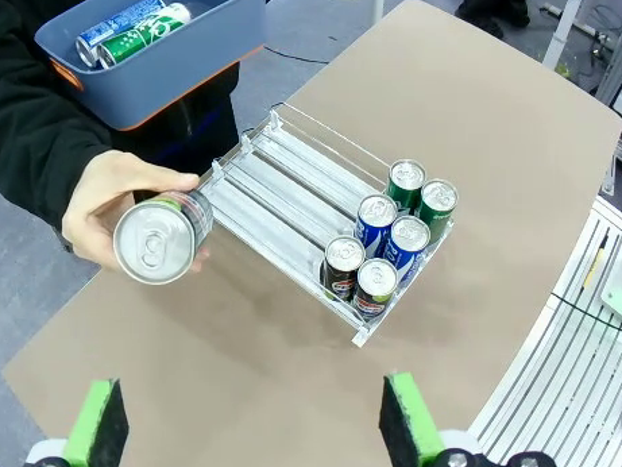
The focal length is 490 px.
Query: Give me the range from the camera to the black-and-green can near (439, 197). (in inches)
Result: Estimated at 24.5 inches.
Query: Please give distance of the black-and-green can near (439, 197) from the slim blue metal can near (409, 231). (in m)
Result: It's about 0.071 meters.
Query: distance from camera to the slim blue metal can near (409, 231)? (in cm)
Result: The slim blue metal can near (409, 231) sits about 60.2 centimeters away.
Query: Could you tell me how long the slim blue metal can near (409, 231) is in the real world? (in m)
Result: Looks like 0.070 meters.
